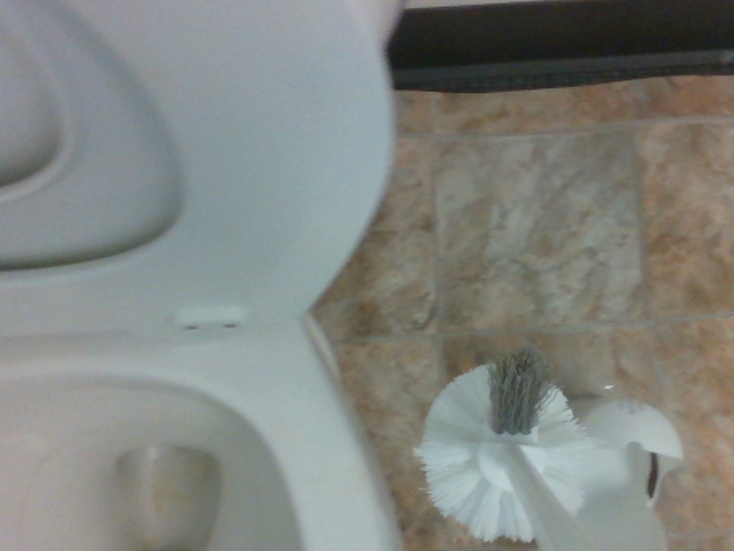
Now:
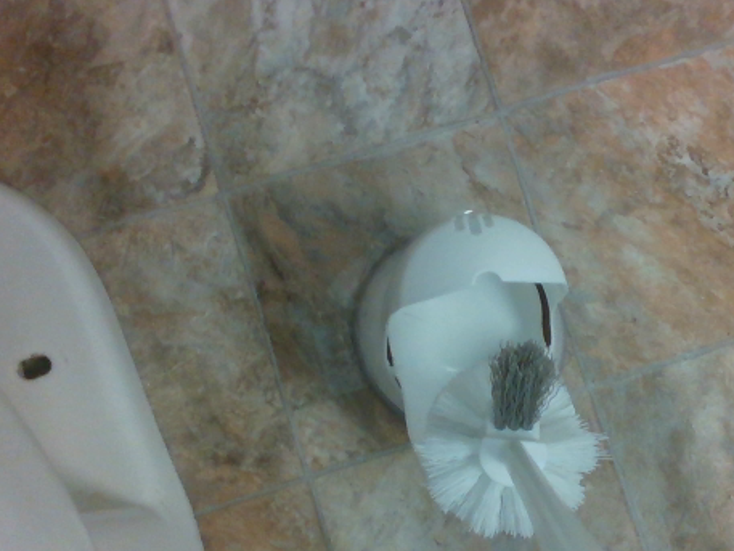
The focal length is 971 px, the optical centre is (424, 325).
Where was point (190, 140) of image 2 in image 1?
[426, 293]
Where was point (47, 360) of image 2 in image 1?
hidden
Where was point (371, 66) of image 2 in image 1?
[565, 269]
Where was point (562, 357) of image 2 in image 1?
[655, 509]
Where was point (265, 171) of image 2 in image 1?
[473, 325]
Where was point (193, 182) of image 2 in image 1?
[421, 322]
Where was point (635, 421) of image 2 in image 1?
out of view
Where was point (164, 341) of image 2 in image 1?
[378, 427]
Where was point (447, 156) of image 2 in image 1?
[603, 344]
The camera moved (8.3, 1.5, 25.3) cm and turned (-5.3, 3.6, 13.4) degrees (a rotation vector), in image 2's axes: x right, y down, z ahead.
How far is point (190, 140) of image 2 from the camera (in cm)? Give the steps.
Same point in image 1: (426, 293)
Lens distortion: small
Corrected for the turn = (426, 293) rotated by (5.3, -3.6, -13.4) degrees = (347, 211)
Parallax in x = 347 − 190 = 157 px
Pixels from centre = 347 − 424 = -77 px
Depth = (focal length × move right − pixels from centre × move ahead) / parallax = (971 × 8.3 − (-77) × 25.3) / 157 = (8059.3 − (-1948.1)) / 157 = 10007.4 / 157 = 63.7 cm
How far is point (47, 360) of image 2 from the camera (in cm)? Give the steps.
Same point in image 1: hidden, so can't triangulate
Depth ≈ 60.8 cm
